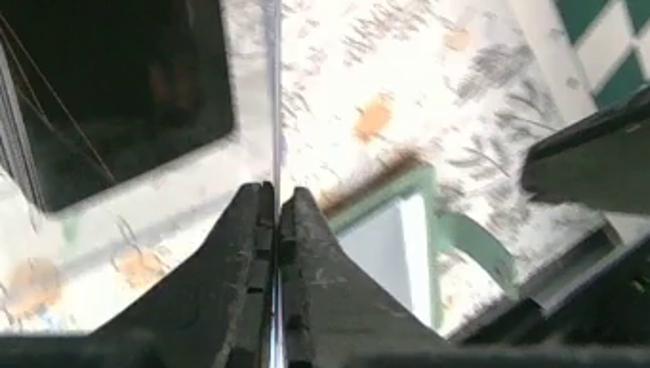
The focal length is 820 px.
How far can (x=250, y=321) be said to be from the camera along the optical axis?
8.7 cm

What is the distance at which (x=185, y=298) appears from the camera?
0.302ft

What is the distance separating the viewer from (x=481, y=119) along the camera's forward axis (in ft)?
1.19

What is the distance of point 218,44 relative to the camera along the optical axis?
19.4 cm

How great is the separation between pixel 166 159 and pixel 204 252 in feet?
0.32

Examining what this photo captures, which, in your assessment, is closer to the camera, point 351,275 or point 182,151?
point 351,275

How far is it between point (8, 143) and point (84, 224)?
0.230ft

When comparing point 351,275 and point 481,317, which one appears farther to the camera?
point 481,317

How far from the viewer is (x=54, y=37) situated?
0.551 ft

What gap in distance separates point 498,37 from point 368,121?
0.07m

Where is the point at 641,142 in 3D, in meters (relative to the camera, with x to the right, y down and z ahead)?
(0.061, -0.008, 0.161)

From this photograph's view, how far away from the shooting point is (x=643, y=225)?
0.51 meters

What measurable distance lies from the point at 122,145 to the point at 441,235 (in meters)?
0.21

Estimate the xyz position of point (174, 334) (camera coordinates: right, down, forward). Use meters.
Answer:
(-0.015, 0.015, 0.082)

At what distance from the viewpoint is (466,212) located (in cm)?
38.8

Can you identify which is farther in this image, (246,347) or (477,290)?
(477,290)

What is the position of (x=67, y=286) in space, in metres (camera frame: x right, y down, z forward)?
(-0.082, 0.033, 0.262)

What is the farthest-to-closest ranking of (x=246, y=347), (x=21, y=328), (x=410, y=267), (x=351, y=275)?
(x=410, y=267), (x=21, y=328), (x=351, y=275), (x=246, y=347)

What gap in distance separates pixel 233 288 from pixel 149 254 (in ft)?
0.62

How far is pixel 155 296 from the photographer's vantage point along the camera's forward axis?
0.09 m

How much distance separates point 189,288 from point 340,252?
2.3 centimetres

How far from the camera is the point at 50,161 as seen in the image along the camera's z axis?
182 millimetres

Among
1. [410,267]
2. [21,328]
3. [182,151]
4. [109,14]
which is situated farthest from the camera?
[410,267]
